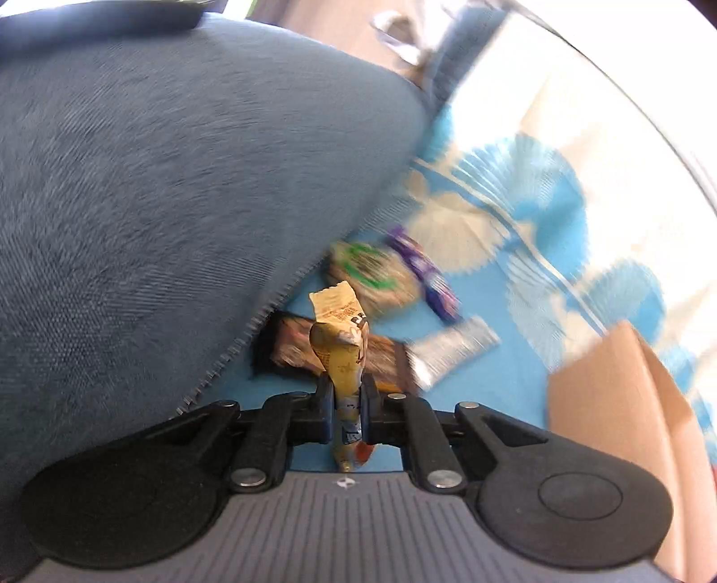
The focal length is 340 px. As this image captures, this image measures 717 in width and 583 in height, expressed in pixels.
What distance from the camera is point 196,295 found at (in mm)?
83

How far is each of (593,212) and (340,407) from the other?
0.530m

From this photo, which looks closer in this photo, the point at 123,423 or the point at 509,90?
the point at 123,423

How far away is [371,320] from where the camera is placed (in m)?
0.272

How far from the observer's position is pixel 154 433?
0.071 m

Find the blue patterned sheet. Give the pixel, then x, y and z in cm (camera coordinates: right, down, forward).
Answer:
(493, 377), at (14.6, 7.8, 30.7)

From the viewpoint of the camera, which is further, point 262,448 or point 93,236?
point 262,448

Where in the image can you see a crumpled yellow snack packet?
(339, 345)

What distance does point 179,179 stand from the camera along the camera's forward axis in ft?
0.222

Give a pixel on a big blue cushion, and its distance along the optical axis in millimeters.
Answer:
(179, 180), 68 millimeters

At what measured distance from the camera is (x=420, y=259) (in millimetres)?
330

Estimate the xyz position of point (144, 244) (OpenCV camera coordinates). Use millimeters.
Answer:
(-43, -12, 61)

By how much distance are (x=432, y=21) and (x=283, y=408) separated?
0.620m

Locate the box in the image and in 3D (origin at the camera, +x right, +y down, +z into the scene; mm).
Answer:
[619,404], at (248, 96, 220)

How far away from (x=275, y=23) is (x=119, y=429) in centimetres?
89.7

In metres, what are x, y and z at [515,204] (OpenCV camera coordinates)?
(0.227, -0.130, 0.402)

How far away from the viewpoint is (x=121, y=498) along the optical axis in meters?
0.044

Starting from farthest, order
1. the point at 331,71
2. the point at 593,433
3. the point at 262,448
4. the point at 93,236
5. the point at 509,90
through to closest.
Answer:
the point at 509,90 → the point at 593,433 → the point at 331,71 → the point at 262,448 → the point at 93,236

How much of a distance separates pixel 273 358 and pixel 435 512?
16.4 centimetres

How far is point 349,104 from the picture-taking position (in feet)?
0.545

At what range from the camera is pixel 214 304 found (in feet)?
0.322
